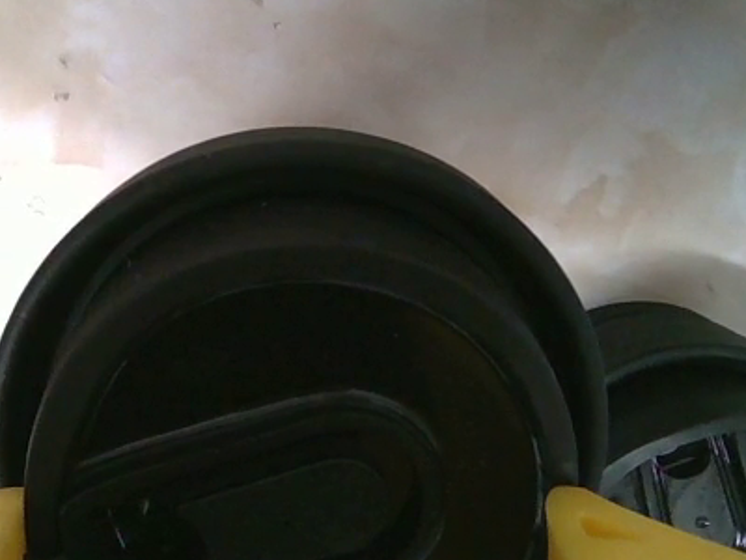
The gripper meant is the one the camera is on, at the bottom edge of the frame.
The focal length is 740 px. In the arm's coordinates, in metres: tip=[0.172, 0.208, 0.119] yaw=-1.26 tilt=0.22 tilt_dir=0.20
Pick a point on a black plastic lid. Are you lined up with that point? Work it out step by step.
Black plastic lid: pixel (733, 448)
Spot straight below the gripper: (285, 533)
Error right in the picture: about 0.111 m
Error up in the picture: about -0.029 m, after correcting for the viewing angle (in raw pixels, the point is above the landing spot)
Picture right, in the arm's axes = (cos(yaw), sin(yaw)) = (cos(-1.26), sin(-1.26)) = (0.306, -0.952)
Picture up, in the arm's axes = (-sin(yaw), cos(yaw)) = (0.952, 0.306)
Move = error right * picture right + error up * picture up = 0.111 * (0.306, -0.952) + (-0.029) * (0.952, 0.306) = (0.006, -0.115) m
New position = tip + move = (0.172, 0.208) + (0.006, -0.115) = (0.178, 0.093) m
Length of the move = sqrt(0.006^2 + (-0.115)^2) = 0.115 m
Lined up (within 0.02 m)? 0.115 >= 0.02, so no
